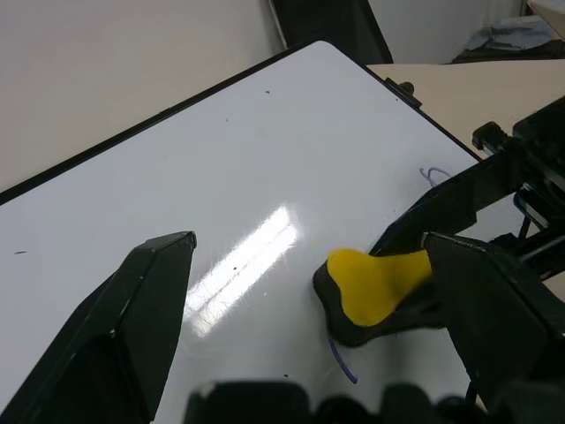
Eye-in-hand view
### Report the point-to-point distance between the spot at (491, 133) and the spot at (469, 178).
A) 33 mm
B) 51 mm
A

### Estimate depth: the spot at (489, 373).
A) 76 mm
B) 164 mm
A

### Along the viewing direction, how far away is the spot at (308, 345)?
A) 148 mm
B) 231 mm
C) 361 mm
A

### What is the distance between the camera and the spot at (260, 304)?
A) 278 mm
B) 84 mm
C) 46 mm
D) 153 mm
D

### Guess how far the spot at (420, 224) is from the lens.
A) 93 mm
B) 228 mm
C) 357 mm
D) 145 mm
D

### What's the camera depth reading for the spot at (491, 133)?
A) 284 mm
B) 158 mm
B

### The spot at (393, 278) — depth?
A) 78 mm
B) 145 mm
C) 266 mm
B

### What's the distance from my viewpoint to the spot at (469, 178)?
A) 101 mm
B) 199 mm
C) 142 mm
C

